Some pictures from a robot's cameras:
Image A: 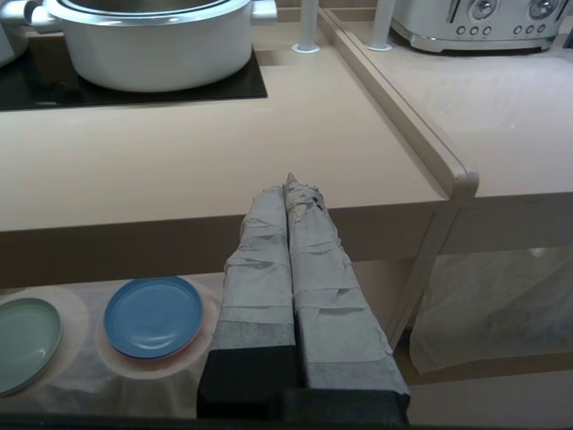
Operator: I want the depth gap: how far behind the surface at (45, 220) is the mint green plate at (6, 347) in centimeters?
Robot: 30.8
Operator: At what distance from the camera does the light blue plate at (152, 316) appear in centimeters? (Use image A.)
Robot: 74.3
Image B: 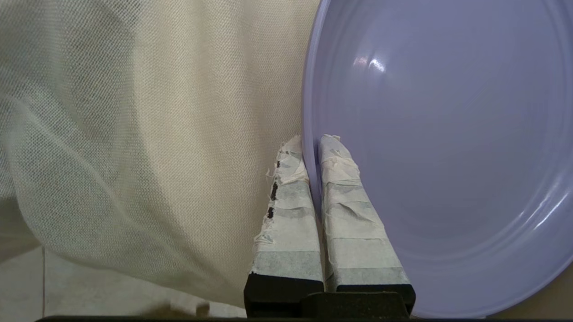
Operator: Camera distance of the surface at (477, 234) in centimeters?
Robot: 18.5
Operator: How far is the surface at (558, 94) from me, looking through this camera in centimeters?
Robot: 17.3
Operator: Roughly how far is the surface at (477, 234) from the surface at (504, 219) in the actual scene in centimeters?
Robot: 2.0
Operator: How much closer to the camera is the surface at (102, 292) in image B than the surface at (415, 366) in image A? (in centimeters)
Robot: 27.0
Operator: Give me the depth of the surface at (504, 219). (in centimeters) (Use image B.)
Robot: 18.3
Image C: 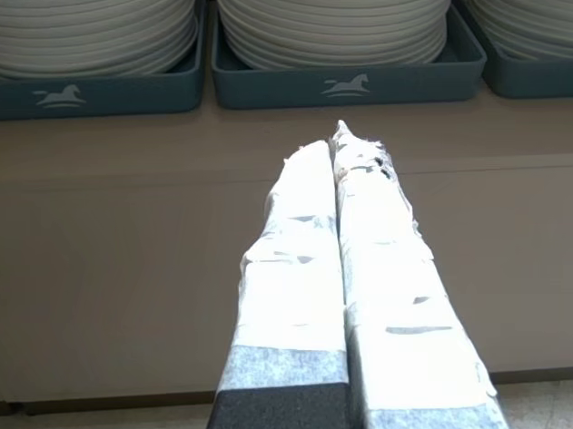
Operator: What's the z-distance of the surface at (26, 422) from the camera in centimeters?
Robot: 73.6
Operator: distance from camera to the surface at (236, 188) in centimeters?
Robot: 49.3
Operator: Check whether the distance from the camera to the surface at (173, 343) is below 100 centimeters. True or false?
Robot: True
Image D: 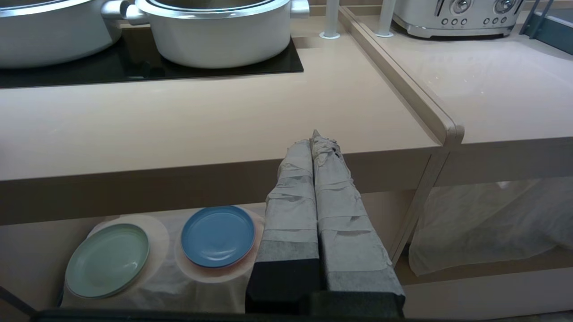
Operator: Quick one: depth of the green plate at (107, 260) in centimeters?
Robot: 71.3
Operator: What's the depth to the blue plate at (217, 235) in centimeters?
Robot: 76.6
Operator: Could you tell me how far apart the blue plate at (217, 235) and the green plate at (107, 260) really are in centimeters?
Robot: 27.5
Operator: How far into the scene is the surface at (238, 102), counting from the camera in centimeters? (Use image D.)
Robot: 50.3
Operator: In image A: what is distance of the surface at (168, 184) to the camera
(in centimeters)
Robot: 41.5
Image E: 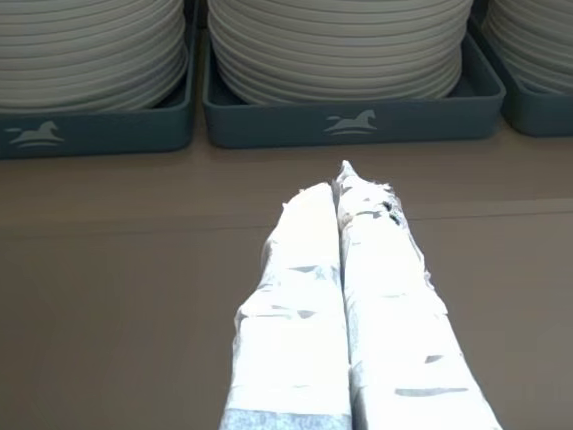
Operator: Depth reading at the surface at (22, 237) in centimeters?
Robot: 48.4
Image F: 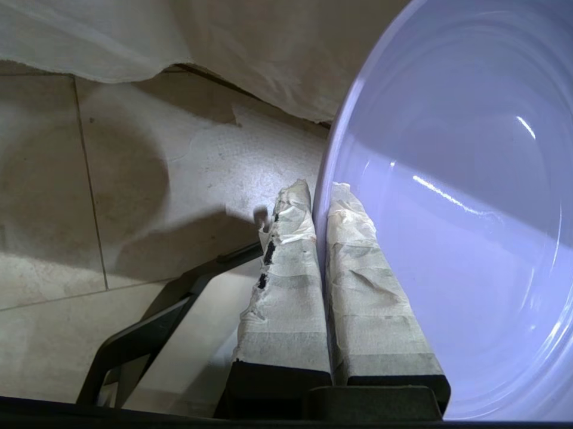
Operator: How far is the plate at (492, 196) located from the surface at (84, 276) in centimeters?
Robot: 57.7
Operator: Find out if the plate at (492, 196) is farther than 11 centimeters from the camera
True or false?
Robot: True
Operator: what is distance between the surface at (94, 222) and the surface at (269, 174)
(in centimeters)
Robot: 29.3
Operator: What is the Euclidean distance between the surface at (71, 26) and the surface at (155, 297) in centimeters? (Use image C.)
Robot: 26.3
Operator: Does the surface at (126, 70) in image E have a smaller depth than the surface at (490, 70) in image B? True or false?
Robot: False
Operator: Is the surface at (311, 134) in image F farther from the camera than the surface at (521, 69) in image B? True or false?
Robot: True
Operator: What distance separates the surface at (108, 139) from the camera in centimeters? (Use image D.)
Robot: 42.3
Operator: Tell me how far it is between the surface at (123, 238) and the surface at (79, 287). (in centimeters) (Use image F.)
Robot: 9.6
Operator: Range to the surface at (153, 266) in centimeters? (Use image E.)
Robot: 50.9
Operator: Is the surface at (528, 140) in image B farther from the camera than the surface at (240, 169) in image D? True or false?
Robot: False
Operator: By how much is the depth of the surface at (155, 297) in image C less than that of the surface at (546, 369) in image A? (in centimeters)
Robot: 22.8
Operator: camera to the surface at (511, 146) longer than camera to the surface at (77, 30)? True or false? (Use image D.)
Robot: False
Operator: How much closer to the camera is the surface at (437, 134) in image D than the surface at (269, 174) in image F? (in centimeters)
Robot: 26.1
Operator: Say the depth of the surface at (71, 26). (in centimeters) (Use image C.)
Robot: 49.0
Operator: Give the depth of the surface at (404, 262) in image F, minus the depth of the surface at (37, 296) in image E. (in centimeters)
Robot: -36.0
